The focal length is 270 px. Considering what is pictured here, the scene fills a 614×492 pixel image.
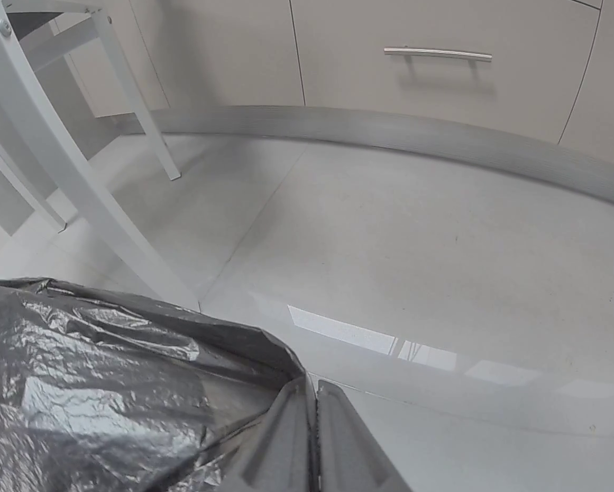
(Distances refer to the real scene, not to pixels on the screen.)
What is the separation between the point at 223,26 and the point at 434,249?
20.89 inches

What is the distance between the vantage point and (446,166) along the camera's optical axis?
0.498 m

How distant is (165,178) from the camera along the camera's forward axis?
60.0 centimetres

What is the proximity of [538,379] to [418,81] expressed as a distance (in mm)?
443

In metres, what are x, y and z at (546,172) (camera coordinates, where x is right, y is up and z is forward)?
(0.472, 0.142, 0.422)

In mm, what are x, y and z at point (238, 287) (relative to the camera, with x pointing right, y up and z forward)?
(-97, -59, 381)

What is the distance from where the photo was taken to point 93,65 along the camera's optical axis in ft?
1.851

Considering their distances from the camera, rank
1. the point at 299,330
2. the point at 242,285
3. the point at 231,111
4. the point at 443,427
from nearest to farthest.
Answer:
the point at 443,427
the point at 299,330
the point at 242,285
the point at 231,111

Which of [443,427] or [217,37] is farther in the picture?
[217,37]

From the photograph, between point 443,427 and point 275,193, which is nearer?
point 443,427

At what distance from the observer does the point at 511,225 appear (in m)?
0.383

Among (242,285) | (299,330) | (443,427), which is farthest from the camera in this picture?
(242,285)

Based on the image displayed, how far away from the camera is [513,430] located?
8.40 inches

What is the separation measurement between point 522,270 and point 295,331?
0.331 m

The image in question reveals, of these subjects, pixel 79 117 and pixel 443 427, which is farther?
pixel 79 117

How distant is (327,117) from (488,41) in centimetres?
34.1

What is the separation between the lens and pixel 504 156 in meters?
0.445

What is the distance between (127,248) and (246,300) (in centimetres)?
16.9

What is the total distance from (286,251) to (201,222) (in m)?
0.186

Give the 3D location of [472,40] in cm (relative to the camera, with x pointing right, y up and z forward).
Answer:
(23.1, 28.6, 28.9)

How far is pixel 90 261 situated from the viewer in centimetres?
45.6

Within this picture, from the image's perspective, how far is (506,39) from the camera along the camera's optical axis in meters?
0.264

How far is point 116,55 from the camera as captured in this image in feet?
1.173
